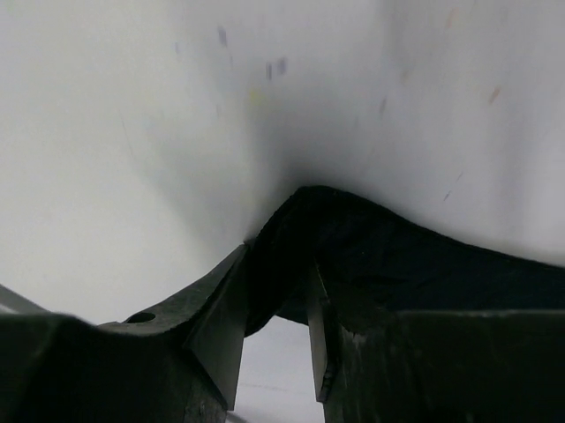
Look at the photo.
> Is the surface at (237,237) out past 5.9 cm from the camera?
yes
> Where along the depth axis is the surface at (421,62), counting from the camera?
9.3 cm
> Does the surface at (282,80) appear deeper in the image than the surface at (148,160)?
no
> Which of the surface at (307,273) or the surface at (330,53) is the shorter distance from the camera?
the surface at (330,53)
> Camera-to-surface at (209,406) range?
8.2 cm
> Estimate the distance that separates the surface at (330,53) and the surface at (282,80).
1.5 cm
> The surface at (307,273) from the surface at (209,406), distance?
6.7 cm
